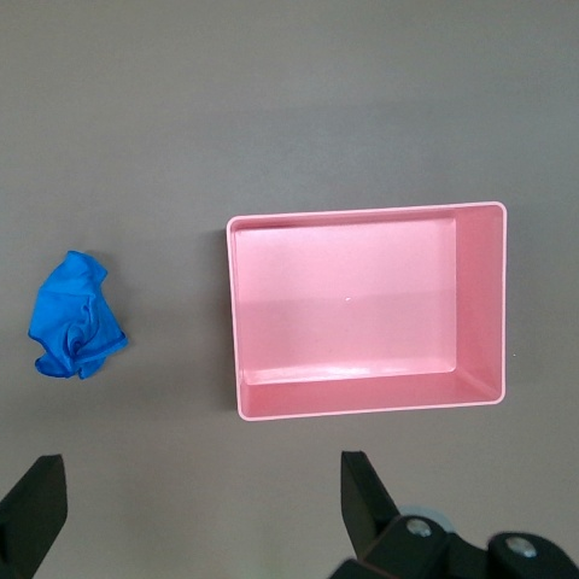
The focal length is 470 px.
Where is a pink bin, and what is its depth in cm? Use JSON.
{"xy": [369, 310], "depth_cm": 63.5}
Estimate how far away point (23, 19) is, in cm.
58.3
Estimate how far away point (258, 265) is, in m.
0.628
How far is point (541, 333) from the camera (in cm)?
64.2
